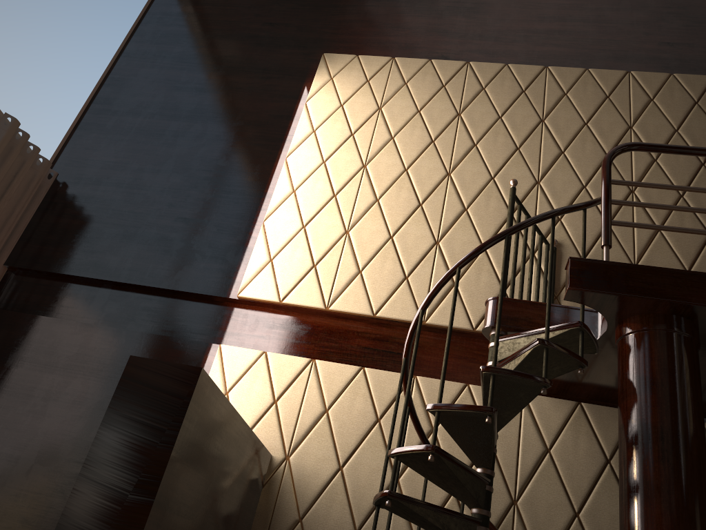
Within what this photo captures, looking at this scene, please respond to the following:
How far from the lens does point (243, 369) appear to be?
11.9ft

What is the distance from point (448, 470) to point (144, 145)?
11.6 feet

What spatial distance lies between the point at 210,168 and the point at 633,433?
11.1 ft

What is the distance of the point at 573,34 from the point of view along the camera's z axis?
4.95m

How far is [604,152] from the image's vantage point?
4.24 meters

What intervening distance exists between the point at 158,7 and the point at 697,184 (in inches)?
190

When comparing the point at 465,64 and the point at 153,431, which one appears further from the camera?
the point at 465,64

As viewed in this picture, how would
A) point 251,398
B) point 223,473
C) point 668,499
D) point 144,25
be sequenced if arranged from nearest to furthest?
1. point 668,499
2. point 223,473
3. point 251,398
4. point 144,25

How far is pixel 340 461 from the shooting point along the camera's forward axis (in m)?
3.29

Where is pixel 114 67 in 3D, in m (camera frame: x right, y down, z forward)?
(-2.08, -1.72, 5.33)

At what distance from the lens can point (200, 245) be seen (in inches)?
165

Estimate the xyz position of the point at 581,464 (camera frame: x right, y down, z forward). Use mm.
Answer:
(1178, 1025, 3150)

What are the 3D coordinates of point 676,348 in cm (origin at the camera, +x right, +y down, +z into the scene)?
(130, 34, 245)

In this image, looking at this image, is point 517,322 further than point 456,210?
No

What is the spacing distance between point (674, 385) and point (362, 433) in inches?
63.4

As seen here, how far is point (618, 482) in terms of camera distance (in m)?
3.09

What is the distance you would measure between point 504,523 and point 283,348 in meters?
1.60

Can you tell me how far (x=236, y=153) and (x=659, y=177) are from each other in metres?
2.98

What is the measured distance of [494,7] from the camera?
5.24 meters

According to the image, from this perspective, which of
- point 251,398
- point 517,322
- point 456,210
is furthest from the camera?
point 456,210

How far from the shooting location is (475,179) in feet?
13.9

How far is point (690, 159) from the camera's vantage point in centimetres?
412

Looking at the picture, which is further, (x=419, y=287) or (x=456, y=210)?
(x=456, y=210)
